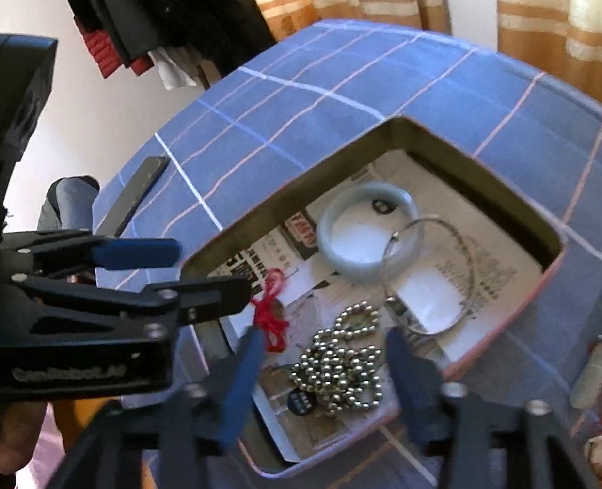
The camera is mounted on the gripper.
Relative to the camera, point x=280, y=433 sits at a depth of 15.4 cm.
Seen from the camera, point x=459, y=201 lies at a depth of 18.7 cm.
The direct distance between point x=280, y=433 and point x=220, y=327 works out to 9.1 cm.
